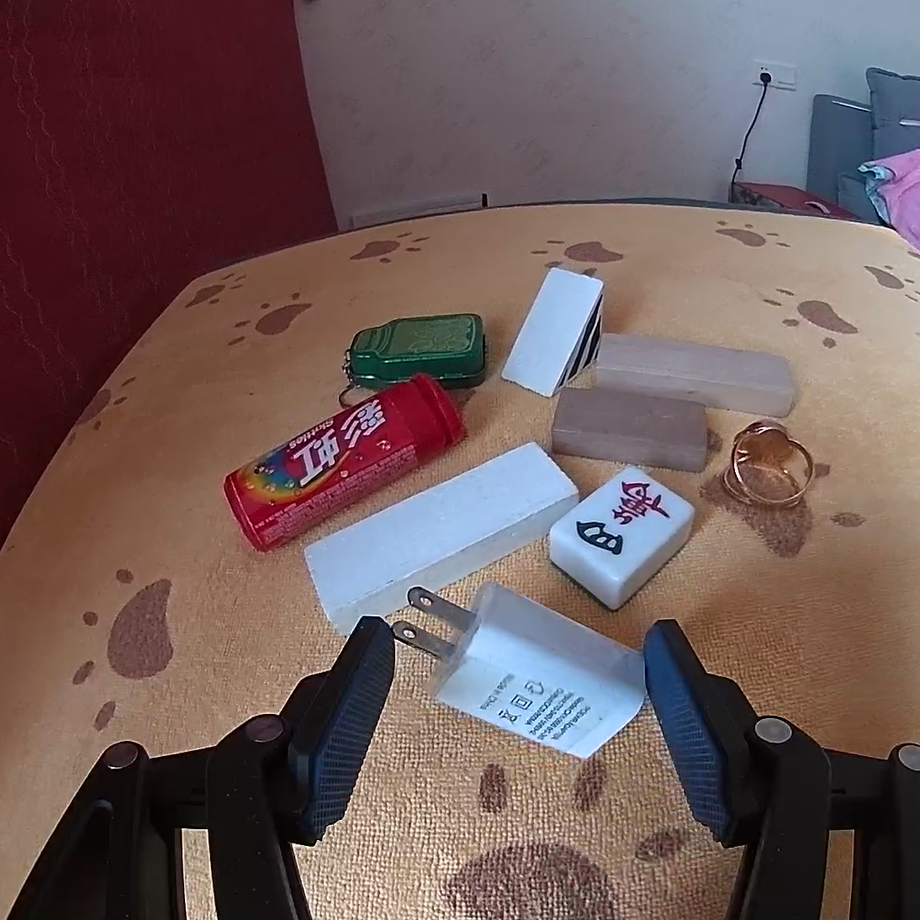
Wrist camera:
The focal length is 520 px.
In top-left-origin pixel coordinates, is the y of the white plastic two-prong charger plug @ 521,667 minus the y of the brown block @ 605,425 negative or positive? Positive
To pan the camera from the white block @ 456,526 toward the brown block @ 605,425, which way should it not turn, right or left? Left
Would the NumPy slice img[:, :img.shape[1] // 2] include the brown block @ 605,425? No
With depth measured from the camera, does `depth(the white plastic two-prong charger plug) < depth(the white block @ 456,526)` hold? Yes
